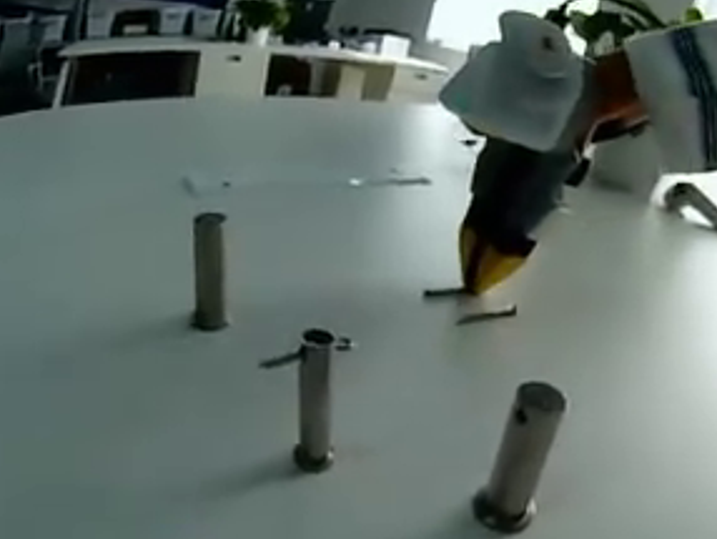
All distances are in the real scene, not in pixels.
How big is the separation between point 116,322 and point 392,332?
0.18 meters

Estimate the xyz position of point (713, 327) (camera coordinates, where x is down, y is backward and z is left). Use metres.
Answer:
(0.047, -0.398, -0.316)

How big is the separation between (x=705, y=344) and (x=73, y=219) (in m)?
0.56

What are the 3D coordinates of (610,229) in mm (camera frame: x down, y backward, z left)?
(-56, -608, -310)

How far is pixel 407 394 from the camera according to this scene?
0.28 m

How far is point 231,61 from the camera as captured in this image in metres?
2.79

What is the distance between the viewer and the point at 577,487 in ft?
0.72

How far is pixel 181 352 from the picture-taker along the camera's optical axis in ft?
0.95

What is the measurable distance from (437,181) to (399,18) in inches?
177.84

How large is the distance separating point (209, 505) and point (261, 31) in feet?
11.42

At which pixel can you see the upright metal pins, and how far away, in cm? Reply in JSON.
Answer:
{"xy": [317, 399], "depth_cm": 20.7}

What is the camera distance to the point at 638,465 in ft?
0.77

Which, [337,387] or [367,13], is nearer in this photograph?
[337,387]

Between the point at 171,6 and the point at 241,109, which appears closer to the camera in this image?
the point at 241,109

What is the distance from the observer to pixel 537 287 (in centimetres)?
41.8

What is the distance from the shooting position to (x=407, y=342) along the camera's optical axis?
323mm

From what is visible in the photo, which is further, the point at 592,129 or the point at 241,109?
the point at 241,109

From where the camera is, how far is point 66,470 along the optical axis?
202 millimetres
